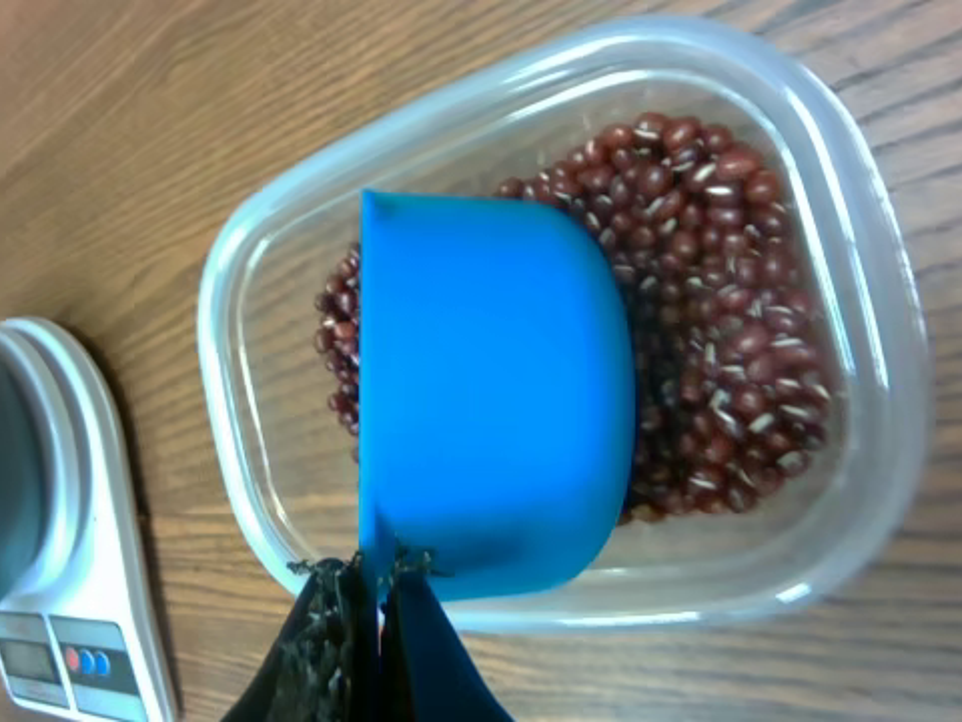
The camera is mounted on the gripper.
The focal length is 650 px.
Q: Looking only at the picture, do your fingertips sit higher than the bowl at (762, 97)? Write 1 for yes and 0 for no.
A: 0.
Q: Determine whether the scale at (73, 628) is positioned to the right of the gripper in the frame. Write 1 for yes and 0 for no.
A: 0
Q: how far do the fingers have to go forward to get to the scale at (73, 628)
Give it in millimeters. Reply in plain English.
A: The axial distance from the jaws to the scale at (73, 628) is 174 mm.
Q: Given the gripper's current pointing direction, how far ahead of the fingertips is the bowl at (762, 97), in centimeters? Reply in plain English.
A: In the gripper's forward direction, the gap from the tips to the bowl at (762, 97) measures 4.4 cm.
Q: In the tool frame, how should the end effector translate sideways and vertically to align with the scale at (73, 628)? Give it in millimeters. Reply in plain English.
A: Aligning the claw with the scale at (73, 628) in the tool frame takes 164 mm left and 197 mm down.
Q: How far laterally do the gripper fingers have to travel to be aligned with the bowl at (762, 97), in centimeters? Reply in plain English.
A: Laterally, the bowl at (762, 97) lies away from the gripper tips by 6.2 cm right.
